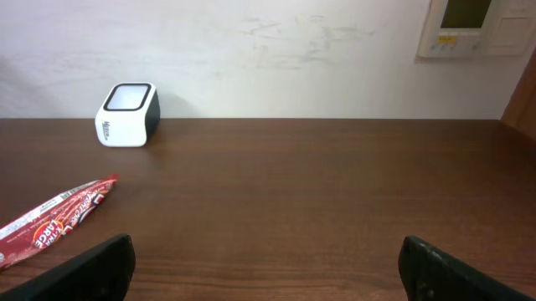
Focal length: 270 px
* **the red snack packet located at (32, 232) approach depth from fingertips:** 15.6cm
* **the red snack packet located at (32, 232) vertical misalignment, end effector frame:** Down by 13.4cm
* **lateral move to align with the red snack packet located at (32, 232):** Left by 25.6cm
